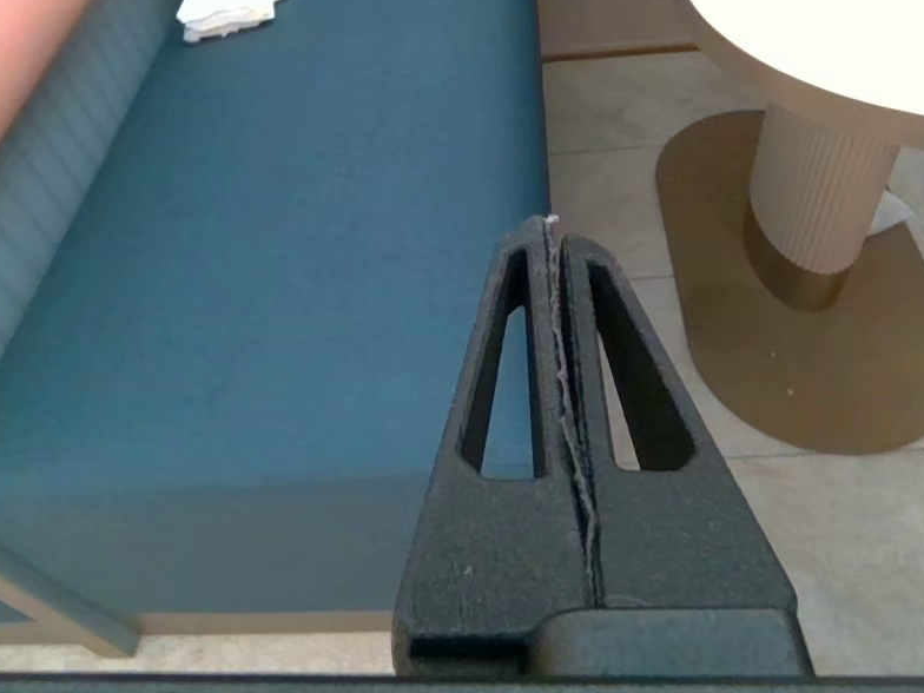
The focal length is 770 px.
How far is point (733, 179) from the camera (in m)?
1.369
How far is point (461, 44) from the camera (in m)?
0.933
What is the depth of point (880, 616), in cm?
88.9
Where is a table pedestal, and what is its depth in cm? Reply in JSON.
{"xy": [824, 337], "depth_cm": 113.3}
